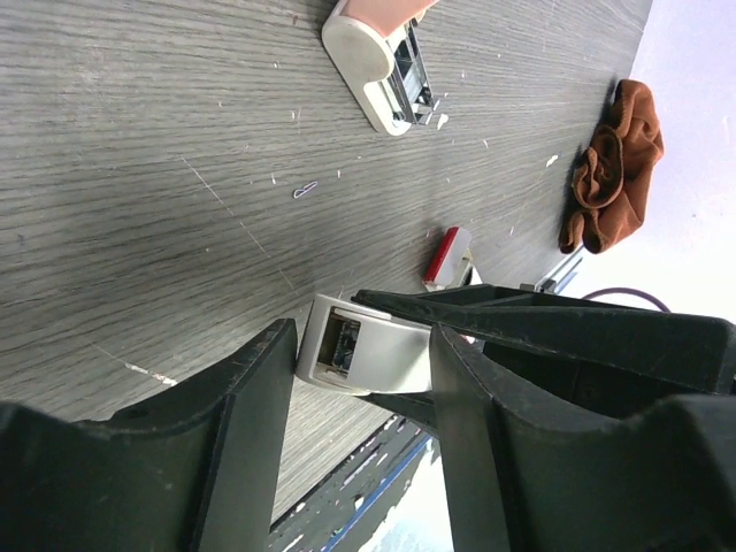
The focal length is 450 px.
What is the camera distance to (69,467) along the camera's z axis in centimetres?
4.1

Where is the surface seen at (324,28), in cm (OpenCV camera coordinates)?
(-1.4, -7.9, 14.2)

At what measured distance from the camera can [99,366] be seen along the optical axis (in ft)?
0.405

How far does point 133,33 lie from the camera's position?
0.104 meters

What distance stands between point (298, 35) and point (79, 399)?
125 millimetres

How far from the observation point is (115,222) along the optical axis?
11.5cm

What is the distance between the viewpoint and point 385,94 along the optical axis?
168mm

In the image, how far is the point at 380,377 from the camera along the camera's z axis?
0.134 m

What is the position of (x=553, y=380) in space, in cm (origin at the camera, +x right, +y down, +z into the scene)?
(7.4, 4.1, 17.9)

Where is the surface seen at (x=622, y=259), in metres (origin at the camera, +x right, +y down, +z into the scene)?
(0.405, -0.030, 0.713)

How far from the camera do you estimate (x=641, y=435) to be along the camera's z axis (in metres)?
0.040

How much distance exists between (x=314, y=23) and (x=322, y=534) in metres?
0.274

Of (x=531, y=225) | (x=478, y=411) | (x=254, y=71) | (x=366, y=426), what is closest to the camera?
(x=478, y=411)

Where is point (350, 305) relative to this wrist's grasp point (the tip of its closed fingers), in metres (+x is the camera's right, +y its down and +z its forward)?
(-0.003, -0.009, -0.017)

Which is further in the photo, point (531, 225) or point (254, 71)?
point (531, 225)

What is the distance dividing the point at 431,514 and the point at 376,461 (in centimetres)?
21.6

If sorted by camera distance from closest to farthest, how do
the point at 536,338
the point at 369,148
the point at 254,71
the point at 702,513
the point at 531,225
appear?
the point at 702,513
the point at 254,71
the point at 536,338
the point at 369,148
the point at 531,225

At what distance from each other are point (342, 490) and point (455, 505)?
198mm

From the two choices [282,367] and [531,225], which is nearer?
[282,367]

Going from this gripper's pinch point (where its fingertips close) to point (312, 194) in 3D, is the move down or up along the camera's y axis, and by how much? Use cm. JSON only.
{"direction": "up", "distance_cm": 4.8}

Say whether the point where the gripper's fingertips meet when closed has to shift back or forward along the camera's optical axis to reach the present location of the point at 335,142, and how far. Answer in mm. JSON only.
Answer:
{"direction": "forward", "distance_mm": 22}

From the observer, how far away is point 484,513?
7.8 centimetres

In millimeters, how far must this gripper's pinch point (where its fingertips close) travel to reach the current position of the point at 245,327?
46

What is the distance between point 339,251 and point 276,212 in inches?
1.76

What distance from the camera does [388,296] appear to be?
169mm

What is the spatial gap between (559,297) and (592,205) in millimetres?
368
